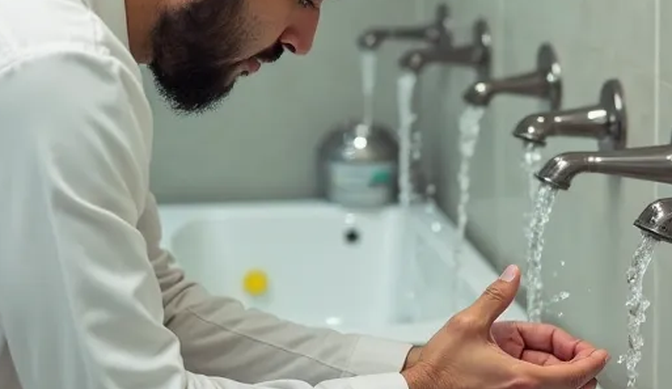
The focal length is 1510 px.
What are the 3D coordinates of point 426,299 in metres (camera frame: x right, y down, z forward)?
(0.14, 0.16, 2.38)

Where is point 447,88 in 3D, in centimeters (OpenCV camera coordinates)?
(19, -18, 256)

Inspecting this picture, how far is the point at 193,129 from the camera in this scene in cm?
277

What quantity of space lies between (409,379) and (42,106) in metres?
0.40

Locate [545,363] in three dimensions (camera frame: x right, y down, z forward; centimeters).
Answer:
(19, 16, 141)

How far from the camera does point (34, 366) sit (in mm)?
1188

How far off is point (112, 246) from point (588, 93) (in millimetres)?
759

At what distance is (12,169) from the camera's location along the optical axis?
1144 mm

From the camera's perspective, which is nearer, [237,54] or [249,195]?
[237,54]

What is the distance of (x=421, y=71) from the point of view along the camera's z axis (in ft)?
8.18

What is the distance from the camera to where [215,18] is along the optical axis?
1.38 m

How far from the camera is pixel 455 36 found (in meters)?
2.49

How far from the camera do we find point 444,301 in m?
2.25

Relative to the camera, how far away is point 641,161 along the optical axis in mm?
1398

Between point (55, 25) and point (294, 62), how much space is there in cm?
161

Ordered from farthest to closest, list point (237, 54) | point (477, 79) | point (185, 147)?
point (185, 147)
point (477, 79)
point (237, 54)

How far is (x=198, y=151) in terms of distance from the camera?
279 centimetres

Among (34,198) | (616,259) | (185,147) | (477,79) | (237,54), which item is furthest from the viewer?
(185,147)

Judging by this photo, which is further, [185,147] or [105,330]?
[185,147]

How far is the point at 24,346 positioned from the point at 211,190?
1.63 metres

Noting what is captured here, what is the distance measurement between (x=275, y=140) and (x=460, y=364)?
1527mm

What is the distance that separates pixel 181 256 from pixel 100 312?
1400 mm

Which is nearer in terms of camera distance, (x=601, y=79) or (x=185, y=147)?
(x=601, y=79)
